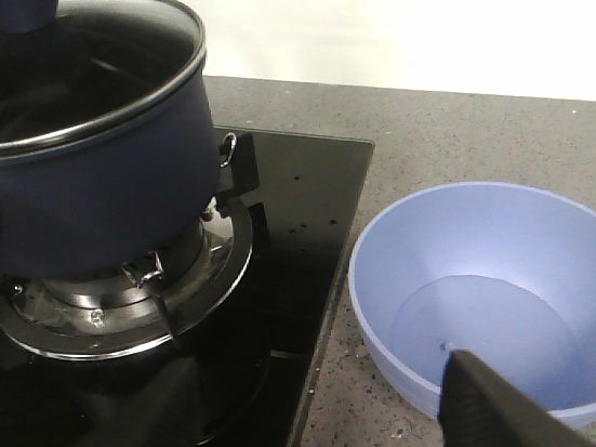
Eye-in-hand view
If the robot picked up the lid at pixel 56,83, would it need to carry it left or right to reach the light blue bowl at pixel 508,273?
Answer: Right.
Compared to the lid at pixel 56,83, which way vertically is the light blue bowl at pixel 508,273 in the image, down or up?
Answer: Down.
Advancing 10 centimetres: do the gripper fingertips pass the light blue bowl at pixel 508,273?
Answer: No.
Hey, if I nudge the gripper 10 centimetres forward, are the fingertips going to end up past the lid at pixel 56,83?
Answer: No.
